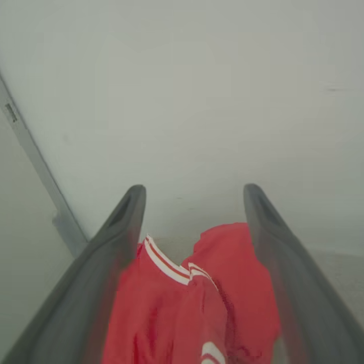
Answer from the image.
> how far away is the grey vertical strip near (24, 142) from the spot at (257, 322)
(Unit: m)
0.612 m.
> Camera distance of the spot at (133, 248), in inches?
3.6 in.
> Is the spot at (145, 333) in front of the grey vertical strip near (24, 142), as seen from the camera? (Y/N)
Y.
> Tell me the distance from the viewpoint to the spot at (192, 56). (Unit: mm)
385 mm.
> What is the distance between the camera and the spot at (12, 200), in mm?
576 mm.
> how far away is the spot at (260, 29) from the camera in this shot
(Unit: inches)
12.8 in.
